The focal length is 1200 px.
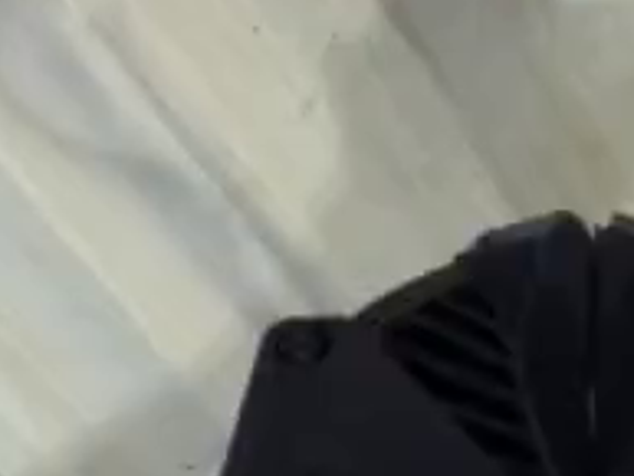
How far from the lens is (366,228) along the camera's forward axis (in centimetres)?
47.5

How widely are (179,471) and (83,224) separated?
11.5cm

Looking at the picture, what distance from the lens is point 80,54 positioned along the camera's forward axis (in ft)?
1.452

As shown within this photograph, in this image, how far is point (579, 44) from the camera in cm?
44.4

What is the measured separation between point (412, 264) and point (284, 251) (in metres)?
0.050

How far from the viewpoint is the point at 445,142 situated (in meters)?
0.460

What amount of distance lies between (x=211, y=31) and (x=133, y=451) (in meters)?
0.178

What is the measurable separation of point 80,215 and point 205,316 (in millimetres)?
61

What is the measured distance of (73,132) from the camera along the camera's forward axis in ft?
1.495

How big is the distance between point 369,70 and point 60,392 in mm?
175

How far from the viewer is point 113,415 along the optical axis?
50.7cm

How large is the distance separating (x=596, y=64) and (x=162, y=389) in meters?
0.213

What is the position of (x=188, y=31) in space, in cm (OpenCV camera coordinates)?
(-4.4, -7.3, 44.0)

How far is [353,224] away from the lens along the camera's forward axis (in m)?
0.475

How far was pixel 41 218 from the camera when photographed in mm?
469

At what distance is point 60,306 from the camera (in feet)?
1.591

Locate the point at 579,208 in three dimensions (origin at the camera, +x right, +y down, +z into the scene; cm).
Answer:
(10.4, -1.1, 47.4)

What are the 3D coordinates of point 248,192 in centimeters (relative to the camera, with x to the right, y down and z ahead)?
(-2.4, -1.8, 46.7)
